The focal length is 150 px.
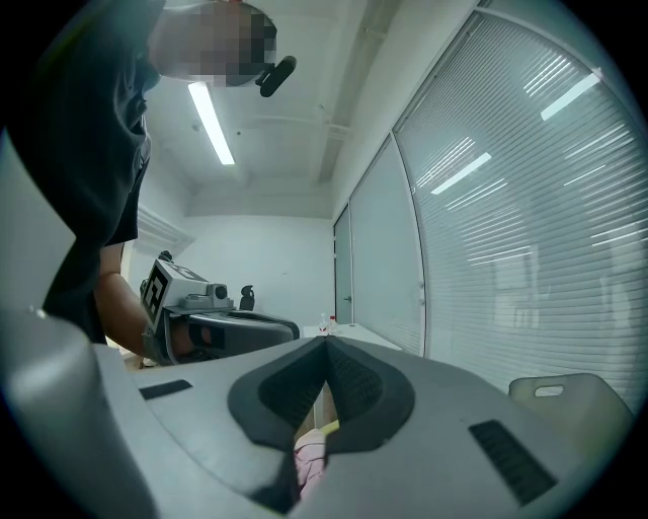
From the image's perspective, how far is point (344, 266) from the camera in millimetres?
2198

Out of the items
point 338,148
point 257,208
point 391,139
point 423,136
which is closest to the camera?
point 423,136

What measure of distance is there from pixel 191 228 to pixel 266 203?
1.64 meters

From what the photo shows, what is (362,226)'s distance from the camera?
159.0 centimetres

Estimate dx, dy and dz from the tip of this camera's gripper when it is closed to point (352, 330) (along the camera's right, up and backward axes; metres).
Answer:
(0.255, -0.593, -1.224)

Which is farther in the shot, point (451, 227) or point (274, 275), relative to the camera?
point (274, 275)

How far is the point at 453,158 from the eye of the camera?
53.3cm

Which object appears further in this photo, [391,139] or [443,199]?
[391,139]

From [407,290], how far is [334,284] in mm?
1915

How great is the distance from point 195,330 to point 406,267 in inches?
40.45

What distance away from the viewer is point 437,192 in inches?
26.03

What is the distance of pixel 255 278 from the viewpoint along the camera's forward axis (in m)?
2.55

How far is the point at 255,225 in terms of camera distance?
270.9cm

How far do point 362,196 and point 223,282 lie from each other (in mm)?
2635

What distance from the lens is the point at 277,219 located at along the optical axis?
280.2 cm

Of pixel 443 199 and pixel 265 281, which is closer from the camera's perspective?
pixel 443 199

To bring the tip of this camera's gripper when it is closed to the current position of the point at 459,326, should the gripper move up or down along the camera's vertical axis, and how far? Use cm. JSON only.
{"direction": "down", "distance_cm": 24.5}

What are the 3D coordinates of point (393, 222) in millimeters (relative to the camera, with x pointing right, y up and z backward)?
(498, 283, -1060)

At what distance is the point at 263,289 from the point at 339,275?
4.386 feet

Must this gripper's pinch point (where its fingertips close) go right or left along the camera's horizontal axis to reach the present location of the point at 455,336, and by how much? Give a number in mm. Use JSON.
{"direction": "right", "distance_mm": 605}

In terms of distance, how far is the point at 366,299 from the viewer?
4.810 ft

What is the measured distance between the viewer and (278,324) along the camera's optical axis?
12.9 centimetres

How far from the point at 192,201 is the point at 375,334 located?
4022 mm

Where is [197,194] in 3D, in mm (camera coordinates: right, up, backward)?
(-2773, 1448, -2598)

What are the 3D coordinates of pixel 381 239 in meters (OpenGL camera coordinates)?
(0.460, 0.176, -1.227)

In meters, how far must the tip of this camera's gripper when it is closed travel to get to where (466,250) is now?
0.75

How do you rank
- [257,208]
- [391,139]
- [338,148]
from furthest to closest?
[257,208] → [338,148] → [391,139]
